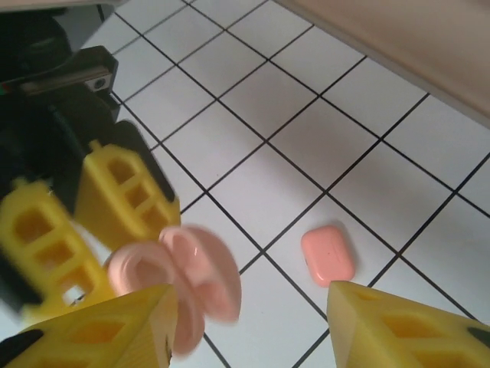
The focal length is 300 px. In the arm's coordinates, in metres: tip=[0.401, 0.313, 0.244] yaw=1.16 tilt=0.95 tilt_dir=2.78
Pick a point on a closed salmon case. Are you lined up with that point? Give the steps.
Closed salmon case: pixel (328, 256)
Going straight down, the gripper lands at: (269, 330)
Gap right in the picture ≈ 0.063 m
Gap up in the picture ≈ 0.064 m
Picture right, in the arm's axes = (cos(yaw), sin(yaw)) = (cos(1.16), sin(1.16)) = (0.399, 0.917)
Picture up, in the arm's axes = (-sin(yaw), cos(yaw)) = (-0.917, 0.399)
Move = gap right * picture right + gap up * picture up = 0.063 * (0.399, 0.917) + 0.064 * (-0.917, 0.399) = (-0.034, 0.083) m
Target = tip + move = (0.401, 0.313) + (-0.034, 0.083) = (0.367, 0.396) m
Length of the move = sqrt((-0.034)^2 + 0.083^2) = 0.090 m
Lined up (within 0.02 m)? 0.090 >= 0.02, so no
